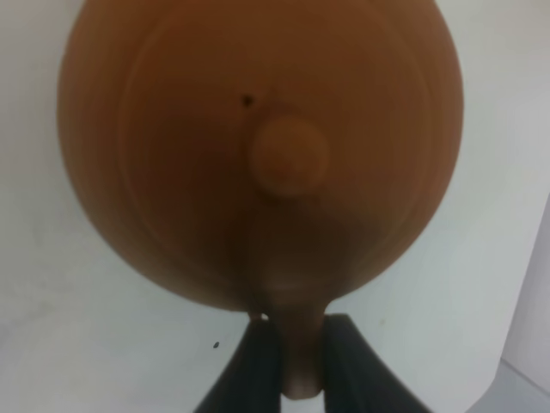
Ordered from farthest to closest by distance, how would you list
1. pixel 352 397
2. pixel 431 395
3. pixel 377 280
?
pixel 431 395, pixel 377 280, pixel 352 397

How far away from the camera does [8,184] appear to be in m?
0.18

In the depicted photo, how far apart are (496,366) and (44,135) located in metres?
0.58

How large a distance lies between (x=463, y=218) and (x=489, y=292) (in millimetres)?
138

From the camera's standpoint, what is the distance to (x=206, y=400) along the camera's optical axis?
0.273ft

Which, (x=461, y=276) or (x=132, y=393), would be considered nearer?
(x=132, y=393)

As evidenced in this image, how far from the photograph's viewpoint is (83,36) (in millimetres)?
175

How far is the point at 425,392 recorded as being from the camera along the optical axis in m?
0.52

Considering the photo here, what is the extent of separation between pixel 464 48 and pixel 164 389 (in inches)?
9.77

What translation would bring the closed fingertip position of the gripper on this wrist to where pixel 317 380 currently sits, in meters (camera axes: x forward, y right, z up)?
(-0.008, 0.006, -0.007)

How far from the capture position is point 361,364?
0.09 metres

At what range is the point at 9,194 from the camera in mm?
186

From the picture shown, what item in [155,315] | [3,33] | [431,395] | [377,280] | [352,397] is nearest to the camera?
[352,397]

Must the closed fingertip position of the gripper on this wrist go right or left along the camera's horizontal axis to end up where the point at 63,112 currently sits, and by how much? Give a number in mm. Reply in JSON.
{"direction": "left", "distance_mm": 77}

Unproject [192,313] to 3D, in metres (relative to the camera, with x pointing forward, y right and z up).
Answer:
(0.267, -0.043, -0.054)

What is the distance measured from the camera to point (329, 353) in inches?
4.02

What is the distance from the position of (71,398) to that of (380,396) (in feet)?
0.68

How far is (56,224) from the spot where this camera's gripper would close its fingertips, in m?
0.12

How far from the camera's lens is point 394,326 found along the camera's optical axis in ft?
1.34

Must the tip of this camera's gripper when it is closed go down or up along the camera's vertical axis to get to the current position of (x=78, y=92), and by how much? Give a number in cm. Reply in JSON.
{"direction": "up", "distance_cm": 7.0}

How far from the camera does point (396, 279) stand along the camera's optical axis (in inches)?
14.80

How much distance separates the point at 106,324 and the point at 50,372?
3.0cm

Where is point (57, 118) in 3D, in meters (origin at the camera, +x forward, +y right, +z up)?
(0.183, -0.076, 0.031)

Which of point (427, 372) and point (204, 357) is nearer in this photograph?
point (204, 357)

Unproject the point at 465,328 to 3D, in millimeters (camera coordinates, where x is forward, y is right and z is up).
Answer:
(499, 178, -114)

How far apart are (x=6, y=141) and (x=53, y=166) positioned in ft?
0.06
